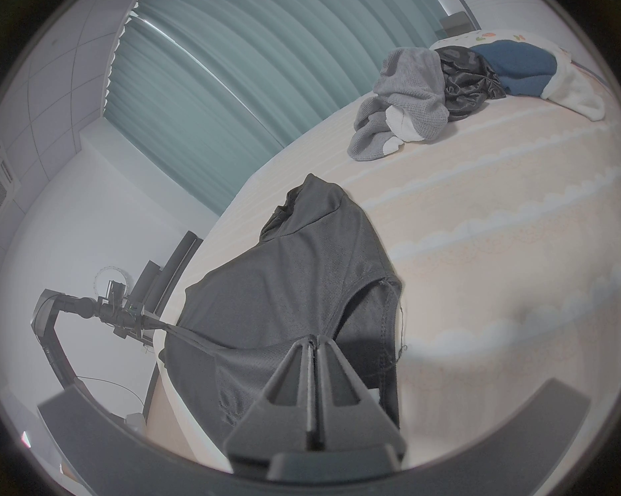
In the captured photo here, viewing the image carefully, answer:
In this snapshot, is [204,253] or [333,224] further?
[204,253]

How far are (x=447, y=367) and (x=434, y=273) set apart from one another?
6.3 centimetres

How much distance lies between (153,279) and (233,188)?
4.944 ft

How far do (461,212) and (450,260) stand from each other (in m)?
0.047

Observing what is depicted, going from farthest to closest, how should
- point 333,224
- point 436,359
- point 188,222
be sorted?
point 188,222 → point 333,224 → point 436,359

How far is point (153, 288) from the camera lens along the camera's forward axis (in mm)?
1567

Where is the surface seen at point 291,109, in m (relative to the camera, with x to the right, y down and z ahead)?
(-0.149, -1.124, 1.172)

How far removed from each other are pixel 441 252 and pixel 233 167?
2082 millimetres

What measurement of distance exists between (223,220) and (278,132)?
3.306 ft

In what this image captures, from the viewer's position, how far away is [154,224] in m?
1.728

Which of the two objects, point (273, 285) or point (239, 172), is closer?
point (273, 285)

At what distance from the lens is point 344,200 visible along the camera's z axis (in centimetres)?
21.1

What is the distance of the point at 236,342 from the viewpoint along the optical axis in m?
0.189

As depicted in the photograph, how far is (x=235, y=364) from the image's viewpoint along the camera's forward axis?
161 millimetres

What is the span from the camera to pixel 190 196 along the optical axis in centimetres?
208.9

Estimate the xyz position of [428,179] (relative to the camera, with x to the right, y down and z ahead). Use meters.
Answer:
(0.126, -0.073, 0.155)

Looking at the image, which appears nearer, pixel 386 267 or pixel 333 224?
pixel 386 267

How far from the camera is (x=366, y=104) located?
0.272 meters

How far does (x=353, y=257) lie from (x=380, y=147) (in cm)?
19.4

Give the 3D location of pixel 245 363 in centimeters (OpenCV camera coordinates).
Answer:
(-6.9, 12.2, 15.4)

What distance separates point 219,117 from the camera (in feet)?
4.172

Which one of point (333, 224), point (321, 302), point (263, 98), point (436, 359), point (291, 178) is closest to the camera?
point (436, 359)

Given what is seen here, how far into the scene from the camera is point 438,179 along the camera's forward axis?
14.7 cm
